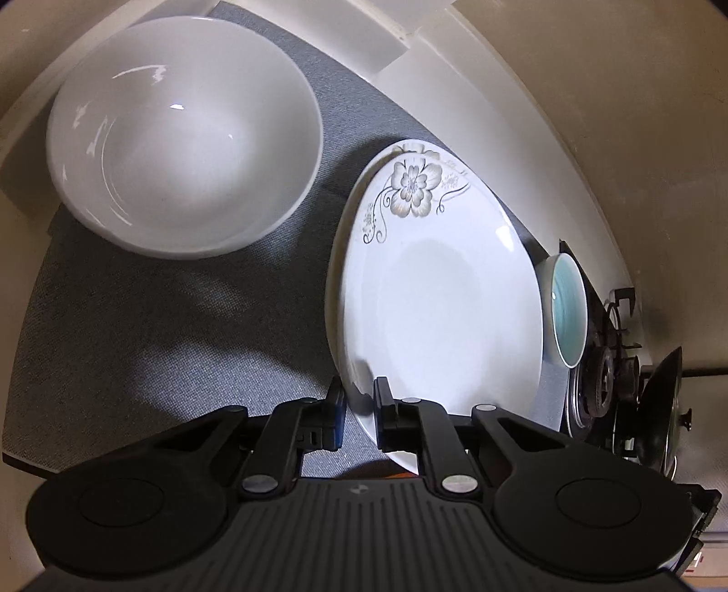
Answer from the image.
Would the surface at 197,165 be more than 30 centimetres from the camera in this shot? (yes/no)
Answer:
no
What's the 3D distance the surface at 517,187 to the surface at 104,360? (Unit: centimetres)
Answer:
43.1
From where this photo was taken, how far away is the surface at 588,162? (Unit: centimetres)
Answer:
39.0
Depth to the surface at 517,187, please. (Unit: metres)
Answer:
0.371
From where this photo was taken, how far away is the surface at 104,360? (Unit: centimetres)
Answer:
12.4
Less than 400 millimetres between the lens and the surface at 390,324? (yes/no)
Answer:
yes
